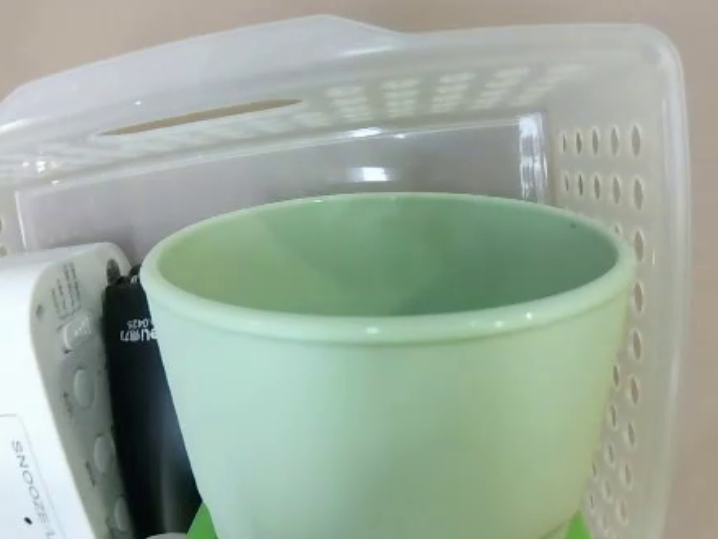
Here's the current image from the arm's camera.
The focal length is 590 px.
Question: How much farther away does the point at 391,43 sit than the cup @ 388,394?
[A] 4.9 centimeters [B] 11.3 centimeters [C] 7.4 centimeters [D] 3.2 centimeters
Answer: A

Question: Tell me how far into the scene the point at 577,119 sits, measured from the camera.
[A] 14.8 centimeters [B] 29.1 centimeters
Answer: A

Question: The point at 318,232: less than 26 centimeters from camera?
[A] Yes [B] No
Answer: A

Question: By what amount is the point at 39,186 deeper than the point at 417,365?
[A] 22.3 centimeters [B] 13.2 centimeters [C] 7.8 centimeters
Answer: B

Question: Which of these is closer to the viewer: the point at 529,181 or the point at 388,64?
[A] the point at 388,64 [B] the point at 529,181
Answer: A

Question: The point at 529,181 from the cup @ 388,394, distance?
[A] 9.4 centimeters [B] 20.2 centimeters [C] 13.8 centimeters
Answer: C

